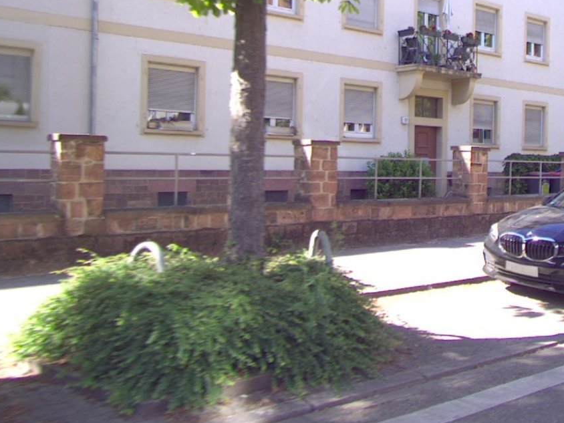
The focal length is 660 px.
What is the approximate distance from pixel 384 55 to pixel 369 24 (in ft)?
3.11

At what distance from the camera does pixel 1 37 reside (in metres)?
13.5

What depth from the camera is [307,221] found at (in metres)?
10.3

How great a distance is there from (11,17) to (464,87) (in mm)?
12418

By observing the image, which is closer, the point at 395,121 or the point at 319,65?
the point at 319,65

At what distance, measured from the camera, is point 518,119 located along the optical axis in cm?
2190

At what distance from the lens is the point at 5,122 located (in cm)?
1367

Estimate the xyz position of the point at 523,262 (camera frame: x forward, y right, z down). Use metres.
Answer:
(7.17, 2.70, 0.55)

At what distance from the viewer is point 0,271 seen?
8.07m

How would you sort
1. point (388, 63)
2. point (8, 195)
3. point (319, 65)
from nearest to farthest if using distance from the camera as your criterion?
point (8, 195), point (319, 65), point (388, 63)

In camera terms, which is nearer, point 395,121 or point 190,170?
point 190,170

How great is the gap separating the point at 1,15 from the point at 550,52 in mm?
17707

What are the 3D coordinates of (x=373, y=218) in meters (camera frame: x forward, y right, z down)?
(10.97, 1.54, 0.12)

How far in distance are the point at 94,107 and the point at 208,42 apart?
10.1 feet

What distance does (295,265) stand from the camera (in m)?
8.68

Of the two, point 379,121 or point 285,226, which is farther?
point 379,121

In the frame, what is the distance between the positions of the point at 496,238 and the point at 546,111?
1704cm

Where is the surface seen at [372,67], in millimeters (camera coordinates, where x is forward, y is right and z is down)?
(18371, 2559, -3903)

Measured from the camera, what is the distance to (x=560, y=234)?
6.89m

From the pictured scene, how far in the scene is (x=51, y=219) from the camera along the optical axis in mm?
8401

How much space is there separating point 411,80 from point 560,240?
12.3 meters

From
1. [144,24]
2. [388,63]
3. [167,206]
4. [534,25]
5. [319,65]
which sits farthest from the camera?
[534,25]

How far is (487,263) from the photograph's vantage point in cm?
789
